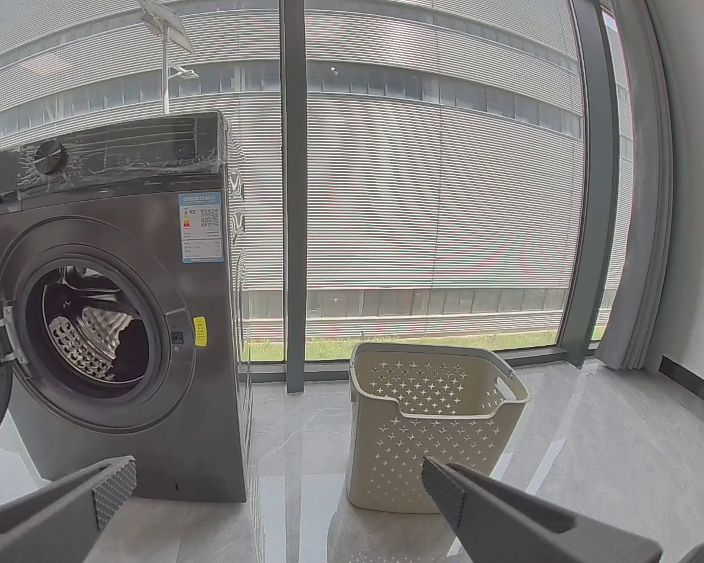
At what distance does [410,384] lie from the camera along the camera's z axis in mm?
811

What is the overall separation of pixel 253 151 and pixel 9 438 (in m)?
1.33

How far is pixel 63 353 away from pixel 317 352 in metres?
0.92

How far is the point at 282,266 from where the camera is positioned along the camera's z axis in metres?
1.07

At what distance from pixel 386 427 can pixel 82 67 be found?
155.7cm

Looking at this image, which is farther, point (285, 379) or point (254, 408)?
point (285, 379)

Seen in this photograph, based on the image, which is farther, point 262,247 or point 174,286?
point 262,247

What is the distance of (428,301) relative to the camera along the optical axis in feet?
4.27

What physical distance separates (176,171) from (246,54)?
0.85 metres

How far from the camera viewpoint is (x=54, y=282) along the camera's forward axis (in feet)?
1.32

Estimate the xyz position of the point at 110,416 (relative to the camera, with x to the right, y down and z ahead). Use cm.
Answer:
(-48.1, 27.8, 46.5)

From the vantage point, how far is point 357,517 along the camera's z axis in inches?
24.36

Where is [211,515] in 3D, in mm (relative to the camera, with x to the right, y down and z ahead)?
(-299, 553, 547)

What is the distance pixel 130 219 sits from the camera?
15.53 inches

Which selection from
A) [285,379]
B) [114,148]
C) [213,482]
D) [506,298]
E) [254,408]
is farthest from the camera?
[506,298]

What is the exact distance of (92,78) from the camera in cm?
77.5

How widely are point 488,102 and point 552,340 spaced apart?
1.23 metres

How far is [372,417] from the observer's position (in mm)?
571

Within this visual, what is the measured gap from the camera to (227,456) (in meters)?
0.54

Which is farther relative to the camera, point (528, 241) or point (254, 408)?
point (528, 241)

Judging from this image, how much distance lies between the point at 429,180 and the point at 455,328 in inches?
25.13

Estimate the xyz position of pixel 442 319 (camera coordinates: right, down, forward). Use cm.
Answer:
(39.3, 15.8, 134.2)

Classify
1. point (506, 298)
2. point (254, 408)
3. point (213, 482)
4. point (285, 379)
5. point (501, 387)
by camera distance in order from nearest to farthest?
point (213, 482), point (501, 387), point (254, 408), point (285, 379), point (506, 298)
